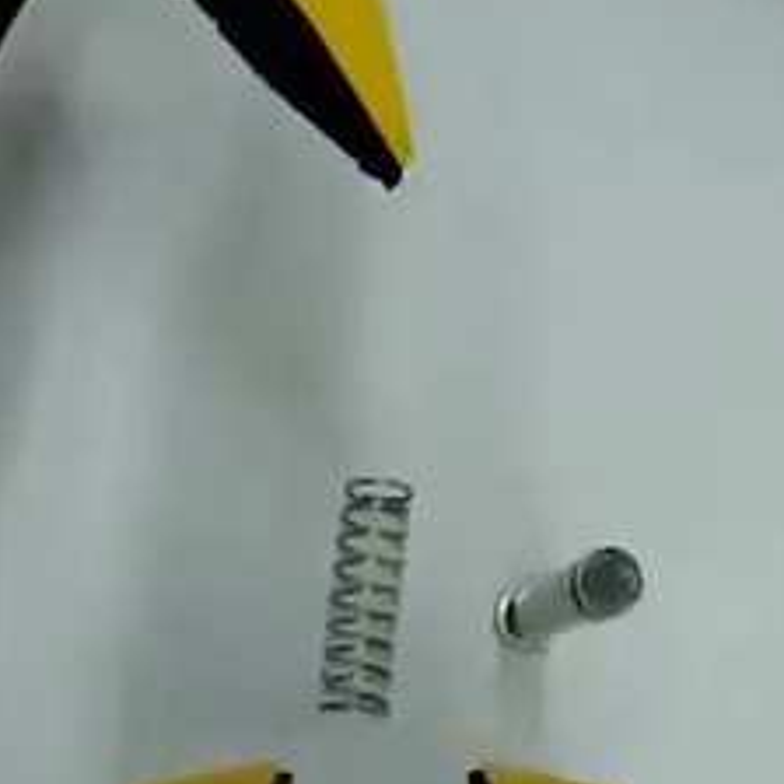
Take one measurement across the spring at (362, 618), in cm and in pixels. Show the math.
Actual size ~ 5.3 cm
Edges: (353, 711), (378, 478)
Size in the image = sqrt((378 - 353)**2 + (711 - 478)**2) = 234 px
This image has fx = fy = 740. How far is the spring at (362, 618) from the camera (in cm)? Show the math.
Depth = focal length * actual size / size in the image = 740 * 5.3 / 234 = 16.8 cm
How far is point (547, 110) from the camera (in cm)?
21.2
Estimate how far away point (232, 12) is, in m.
0.11
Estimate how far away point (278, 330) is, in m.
0.19
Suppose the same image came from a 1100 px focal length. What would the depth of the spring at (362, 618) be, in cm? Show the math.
Depth = focal length * actual size / size in the image = 1100 * 5.3 / 234 = 24.9 cm
